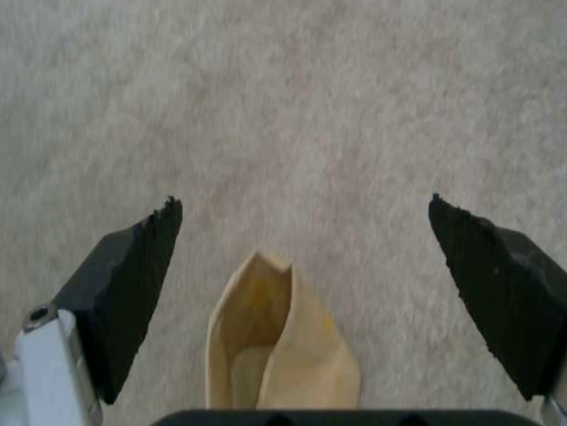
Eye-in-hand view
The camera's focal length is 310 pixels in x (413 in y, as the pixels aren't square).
Can you measure the surface at <490, 264> to the surface at <11, 121>?
40.7 centimetres.

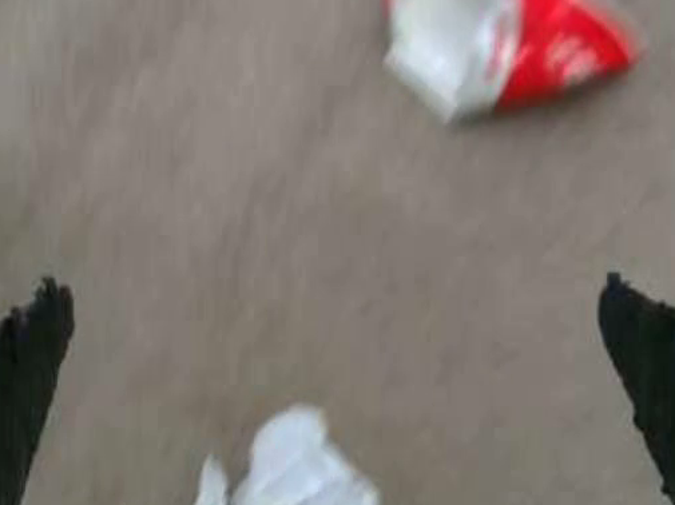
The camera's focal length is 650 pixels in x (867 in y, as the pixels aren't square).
Can you measure the surface at <511, 140> to the surface at <326, 213>?
11.7 centimetres.

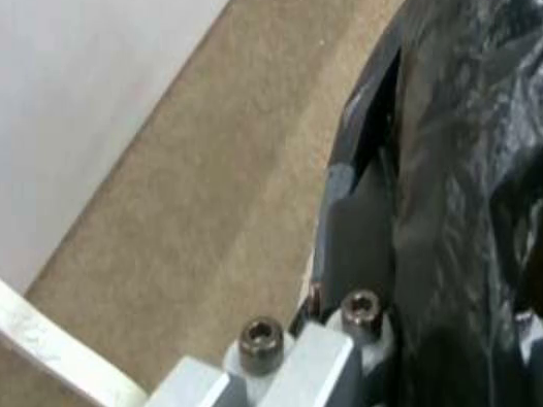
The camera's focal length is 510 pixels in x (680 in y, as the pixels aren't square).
Can you measure the surface at <112, 82> to the surface at <384, 7>?
35.9 centimetres.

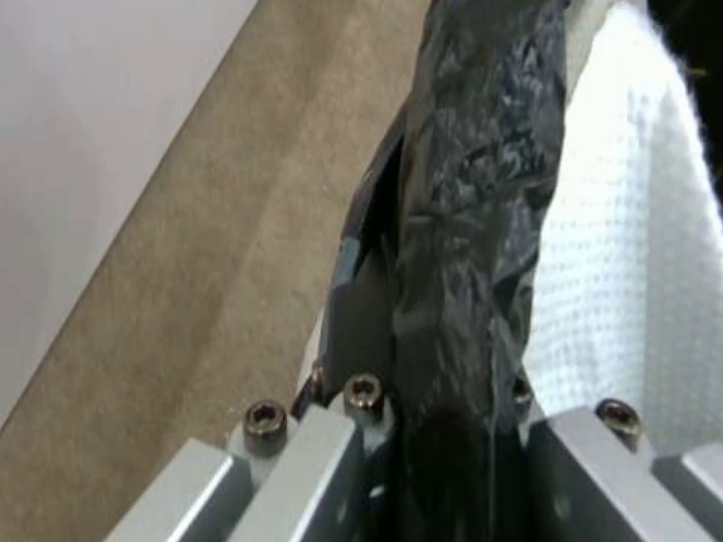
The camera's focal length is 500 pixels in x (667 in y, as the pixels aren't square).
Can you measure the surface at <93, 484> to the surface at <241, 67>?
47.9 centimetres.

